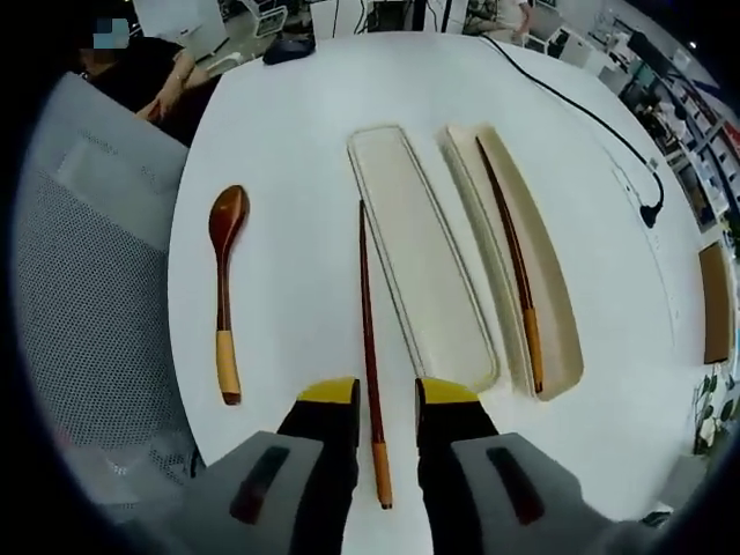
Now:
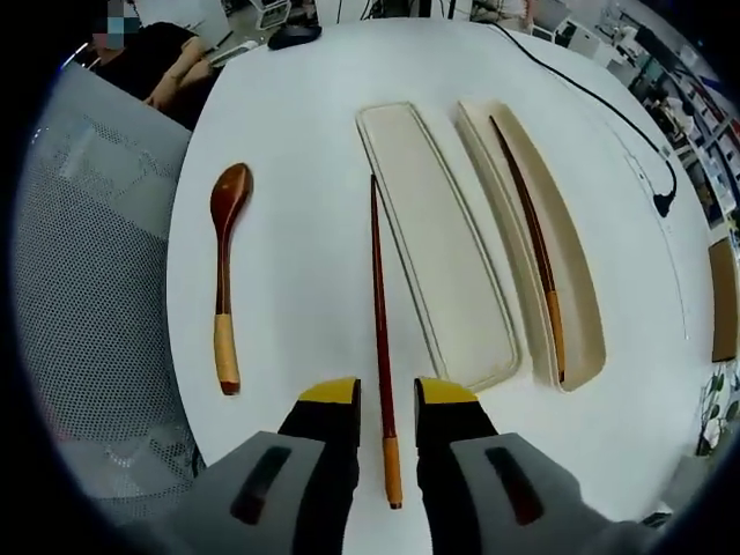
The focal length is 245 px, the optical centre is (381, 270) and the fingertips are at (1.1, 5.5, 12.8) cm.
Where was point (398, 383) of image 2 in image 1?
[385, 392]
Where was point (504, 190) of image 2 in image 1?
[486, 216]
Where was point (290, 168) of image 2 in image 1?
[284, 191]
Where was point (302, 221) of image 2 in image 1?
[295, 244]
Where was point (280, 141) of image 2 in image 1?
[274, 164]
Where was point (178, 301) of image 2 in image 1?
[180, 314]
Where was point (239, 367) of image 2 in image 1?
[240, 379]
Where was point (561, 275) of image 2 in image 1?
[539, 292]
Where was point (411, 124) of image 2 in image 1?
[399, 149]
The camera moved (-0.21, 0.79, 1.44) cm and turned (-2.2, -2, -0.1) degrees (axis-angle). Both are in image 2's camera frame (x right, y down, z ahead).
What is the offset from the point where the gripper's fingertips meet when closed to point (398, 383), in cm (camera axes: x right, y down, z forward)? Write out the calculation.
In image 1: (385, 392)
Lens distortion: small
With the camera's turn undone = (385, 392) rotated by (2.2, 2, 0.1) degrees = (393, 381)
Disparity in x = 393 - 398 = -5 px, too small to triangulate
Estimated depth ≈ 13.1 cm
Right of the camera ≈ 1.0 cm
Down from the camera ≈ 6.6 cm
Offset = (right, down, depth) - fingertips = (1.0, 6.6, 13.1) - (1.1, 5.5, 12.8) = (-0.1, 1.1, 0.3) cm
Between the fingers? maybe
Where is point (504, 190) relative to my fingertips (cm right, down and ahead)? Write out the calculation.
In image 1: (486, 216)
Lens distortion: too large to triangulate
Estimated depth ≈ 15.0 cm
Right of the camera ≈ 8.6 cm
Down from the camera ≈ -5.6 cm
Offset = (right, down, depth) - fingertips = (8.6, -5.6, 15.0) - (1.1, 5.5, 12.8) = (7.5, -11.1, 2.2) cm
Between the fingers? no
